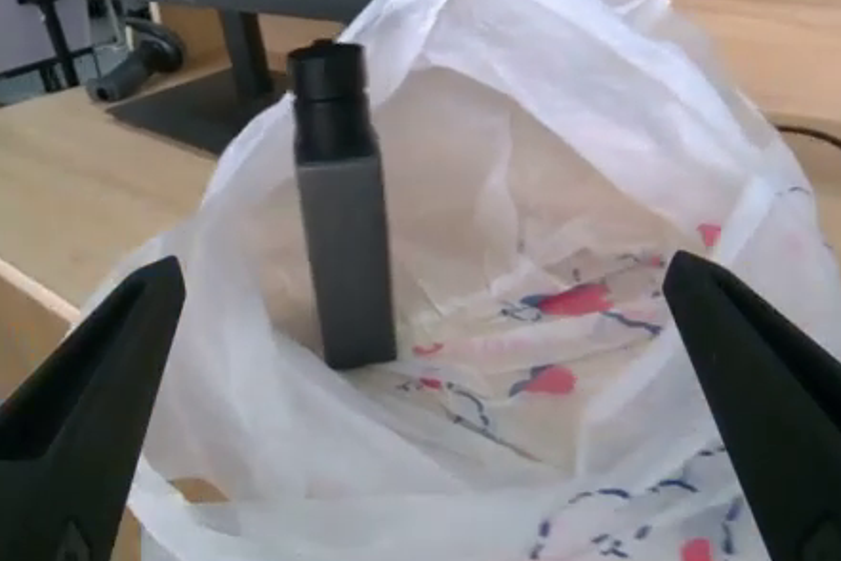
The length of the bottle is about fourteen centimetres.
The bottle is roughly three centimetres across.
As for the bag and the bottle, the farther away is the bottle.
